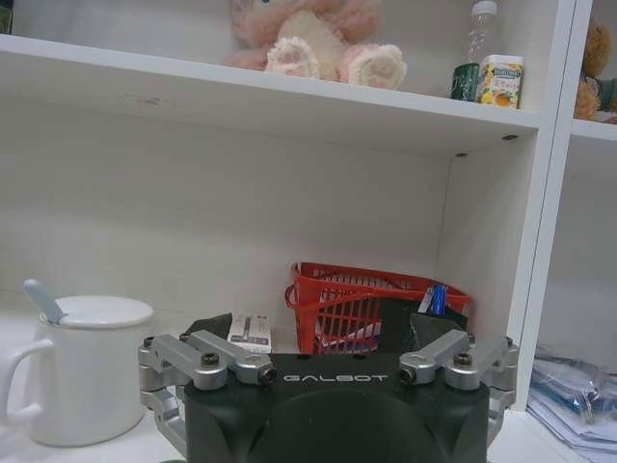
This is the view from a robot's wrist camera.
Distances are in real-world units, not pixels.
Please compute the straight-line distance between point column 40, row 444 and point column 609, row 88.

~83.1 cm

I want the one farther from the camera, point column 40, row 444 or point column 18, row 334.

point column 18, row 334

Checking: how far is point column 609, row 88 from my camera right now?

~58.1 cm

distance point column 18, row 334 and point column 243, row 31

~53.9 cm

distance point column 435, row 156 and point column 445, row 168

~3.0 cm

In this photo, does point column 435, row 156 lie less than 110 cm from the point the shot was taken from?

yes

